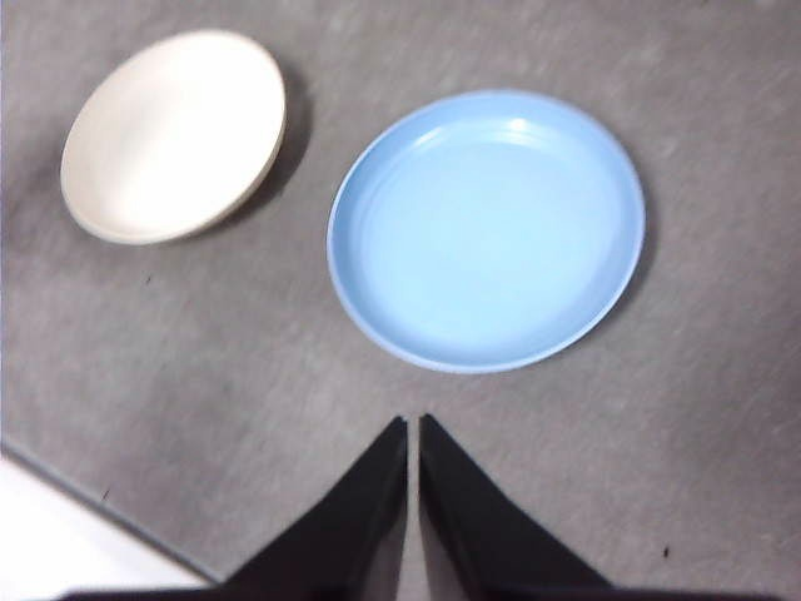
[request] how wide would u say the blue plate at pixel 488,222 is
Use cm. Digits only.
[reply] 20.0
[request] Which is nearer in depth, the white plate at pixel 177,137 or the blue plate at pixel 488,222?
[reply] blue plate
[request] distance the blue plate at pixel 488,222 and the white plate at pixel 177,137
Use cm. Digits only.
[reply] 28.0
